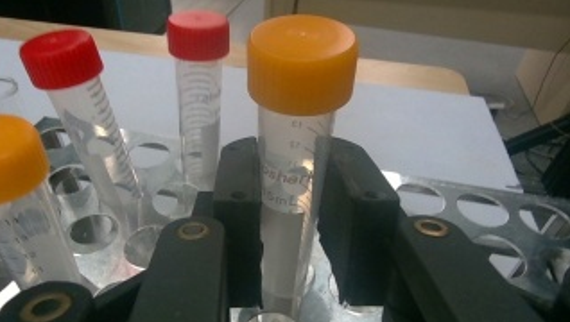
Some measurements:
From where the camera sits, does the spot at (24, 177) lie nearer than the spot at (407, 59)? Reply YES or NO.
YES
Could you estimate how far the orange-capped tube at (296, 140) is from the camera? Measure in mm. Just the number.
76
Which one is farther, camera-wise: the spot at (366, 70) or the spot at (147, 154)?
spot at (366, 70)
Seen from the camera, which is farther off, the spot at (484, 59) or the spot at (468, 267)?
spot at (484, 59)
